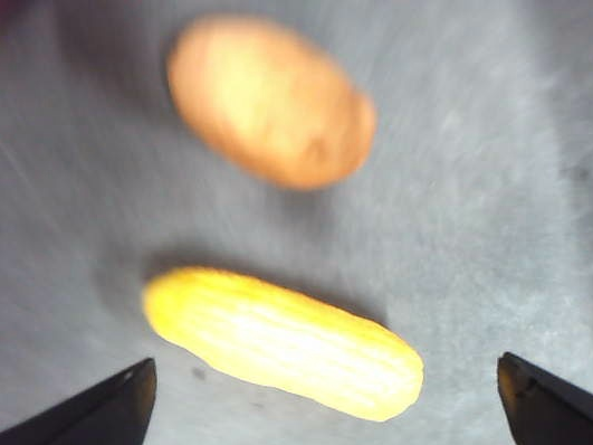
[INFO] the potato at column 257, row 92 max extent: 8.9 centimeters
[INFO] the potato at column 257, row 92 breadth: 5.9 centimeters
